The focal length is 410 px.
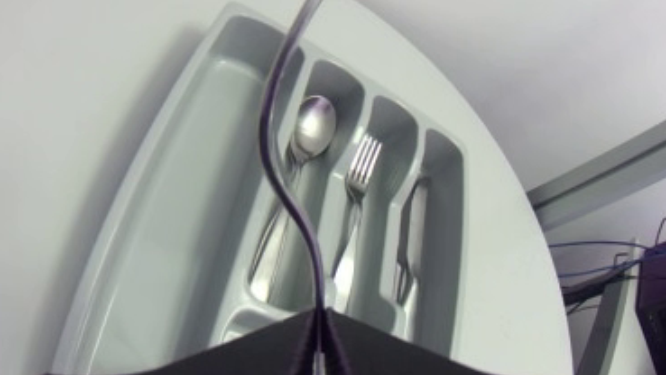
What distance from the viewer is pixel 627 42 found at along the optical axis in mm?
550

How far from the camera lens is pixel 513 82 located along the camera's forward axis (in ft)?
2.228

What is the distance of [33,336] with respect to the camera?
0.194m

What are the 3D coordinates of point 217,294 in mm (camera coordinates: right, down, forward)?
(-72, 66, 242)

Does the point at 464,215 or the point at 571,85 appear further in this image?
the point at 571,85

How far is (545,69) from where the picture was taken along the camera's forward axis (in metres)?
0.641

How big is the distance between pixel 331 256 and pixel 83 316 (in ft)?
0.640

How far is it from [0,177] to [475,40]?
65.6 cm

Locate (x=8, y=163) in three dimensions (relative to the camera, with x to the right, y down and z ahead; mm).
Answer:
(-231, -21, 225)

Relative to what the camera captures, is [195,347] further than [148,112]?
No

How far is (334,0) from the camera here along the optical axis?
524 mm

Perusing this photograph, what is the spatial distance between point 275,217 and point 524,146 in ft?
2.259

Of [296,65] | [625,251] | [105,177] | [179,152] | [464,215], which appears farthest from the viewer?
[625,251]

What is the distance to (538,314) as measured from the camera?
0.490 metres

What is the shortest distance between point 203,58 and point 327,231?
0.546ft

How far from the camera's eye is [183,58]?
0.348 meters

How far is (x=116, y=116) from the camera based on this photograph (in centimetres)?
28.9
